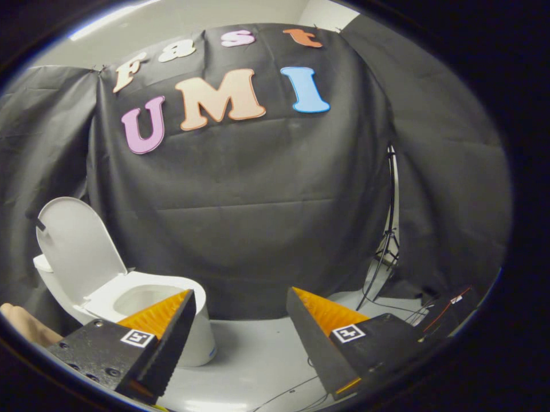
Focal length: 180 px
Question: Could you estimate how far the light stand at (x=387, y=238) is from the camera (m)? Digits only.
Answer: 0.854

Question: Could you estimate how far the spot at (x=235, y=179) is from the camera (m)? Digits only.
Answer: 0.679

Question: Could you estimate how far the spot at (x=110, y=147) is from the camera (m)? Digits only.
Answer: 0.626

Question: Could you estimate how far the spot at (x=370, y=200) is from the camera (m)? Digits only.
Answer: 0.768

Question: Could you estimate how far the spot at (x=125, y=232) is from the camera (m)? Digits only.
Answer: 0.700

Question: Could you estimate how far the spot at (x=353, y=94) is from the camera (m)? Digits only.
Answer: 0.605

